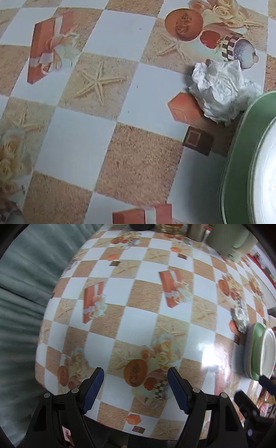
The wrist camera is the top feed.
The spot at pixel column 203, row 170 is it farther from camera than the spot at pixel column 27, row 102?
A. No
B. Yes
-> A.
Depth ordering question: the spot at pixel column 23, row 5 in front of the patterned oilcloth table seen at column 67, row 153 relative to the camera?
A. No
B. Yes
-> A.
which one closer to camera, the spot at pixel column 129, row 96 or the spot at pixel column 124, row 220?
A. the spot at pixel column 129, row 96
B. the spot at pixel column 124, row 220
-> B.
